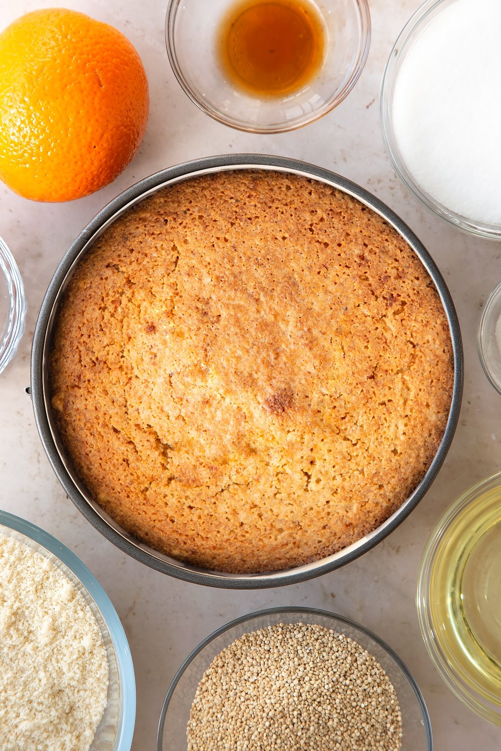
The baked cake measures 19.4 cm across.
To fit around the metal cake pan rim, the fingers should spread 20.9 cm.
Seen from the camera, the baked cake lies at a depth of 41.1 cm.
